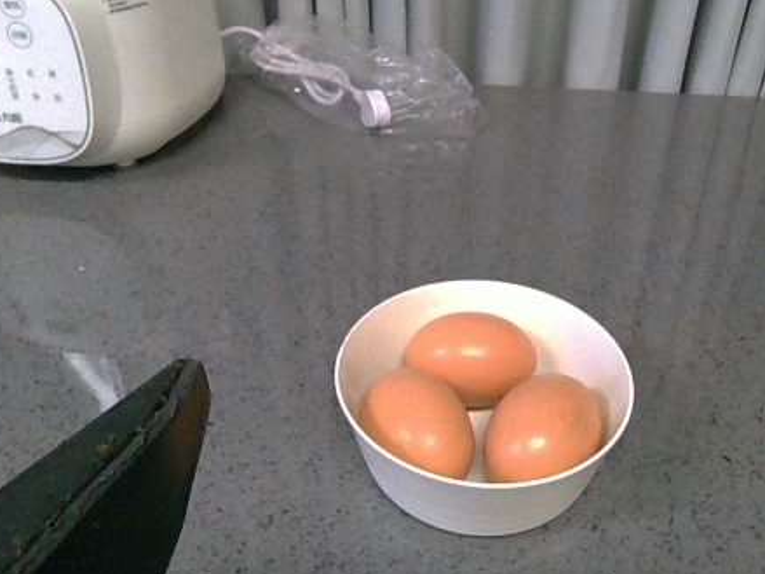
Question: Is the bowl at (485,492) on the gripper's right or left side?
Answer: Right

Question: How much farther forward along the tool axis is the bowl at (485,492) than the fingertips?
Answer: 0.08 m

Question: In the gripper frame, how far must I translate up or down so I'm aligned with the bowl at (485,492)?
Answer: 0.13 m down

